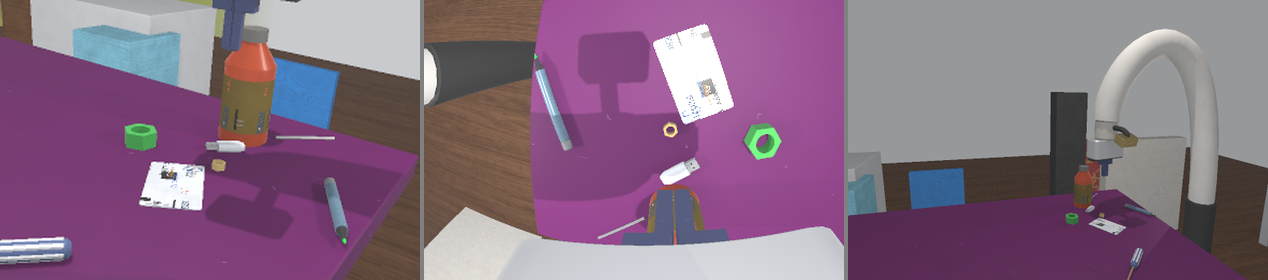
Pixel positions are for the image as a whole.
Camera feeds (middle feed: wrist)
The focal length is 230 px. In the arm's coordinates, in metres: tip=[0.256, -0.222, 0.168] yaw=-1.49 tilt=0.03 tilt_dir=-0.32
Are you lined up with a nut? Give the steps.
Nut: pixel (667, 133)
Where the gripper would land: (669, 126)
Gap right in the image ≈ -0.001 m
Gap up in the image ≈ -0.006 m
Image right, in the arm's axes = (cos(yaw), sin(yaw)) = (cos(-1.49), sin(-1.49)) = (0.081, -0.997)
Image up, in the arm's axes = (-sin(yaw), cos(yaw)) = (0.997, 0.081)
Move = gap right × image right + gap up × image up = -0.001 × (0.081, -0.997) + (-0.006) × (0.997, 0.081) = (-0.006, 0.001) m
Goal = tip + move = (0.256, -0.222) + (-0.006, 0.001) = (0.250, -0.221) m
Distance to move = √((-0.006)² + 0.001²) = 0.006 m
Lined up (within 0.02 m)? 0.006 < 0.02, so yes
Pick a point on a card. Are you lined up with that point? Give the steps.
Card: pixel (694, 73)
Where the gripper would land: (669, 126)
Gap right in the image ≈ 0.026 m
Gap up in the image ≈ 0.052 m
Image right, in the arm's axes = (cos(yaw), sin(yaw)) = (cos(-1.49), sin(-1.49)) = (0.081, -0.997)
Image up, in the arm's axes = (-sin(yaw), cos(yaw)) = (0.997, 0.081)
Move = gap right × image right + gap up × image up = 0.026 × (0.081, -0.997) + 0.052 × (0.997, 0.081) = (0.054, -0.022) m
Goal = tip + move = (0.256, -0.222) + (0.054, -0.022) = (0.310, -0.244) m
Distance to move = √(0.054² + (-0.022)²) = 0.058 m
Lined up (within 0.02 m)? 0.058 ≥ 0.02, so no
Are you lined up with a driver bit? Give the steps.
Driver bit: pixel (621, 227)
Where the gripper would land: (669, 126)
Gap right in the image ≈ -0.064 m
Gap up in the image ≈ -0.127 m
Image right, in the arm's axes = (cos(yaw), sin(yaw)) = (cos(-1.49), sin(-1.49)) = (0.081, -0.997)
Image up, in the arm's axes = (-sin(yaw), cos(yaw)) = (0.997, 0.081)
Move = gap right × image right + gap up × image up = -0.064 × (0.081, -0.997) + (-0.127) × (0.997, 0.081) = (-0.132, 0.054) m
Goal = tip + move = (0.256, -0.222) + (-0.132, 0.054) = (0.124, -0.168) m
Distance to move = √((-0.132)² + 0.054²) = 0.143 m
Lined up (within 0.02 m)? 0.143 ≥ 0.02, so no
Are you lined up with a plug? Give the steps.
Plug: pixel (679, 172)
Where the gripper would land: (669, 126)
Gap right in the image ≈ 0.008 m
Gap up in the image ≈ -0.047 m
Image right, in the arm's axes = (cos(yaw), sin(yaw)) = (cos(-1.49), sin(-1.49)) = (0.081, -0.997)
Image up, in the arm's axes = (-sin(yaw), cos(yaw)) = (0.997, 0.081)
Move = gap right × image right + gap up × image up = 0.008 × (0.081, -0.997) + (-0.047) × (0.997, 0.081) = (-0.046, -0.012) m
Goal = tip + move = (0.256, -0.222) + (-0.046, -0.012) = (0.210, -0.234) m
Distance to move = √((-0.046)² + (-0.012)²) = 0.048 m
Lined up (within 0.02 m)? 0.048 ≥ 0.02, so no
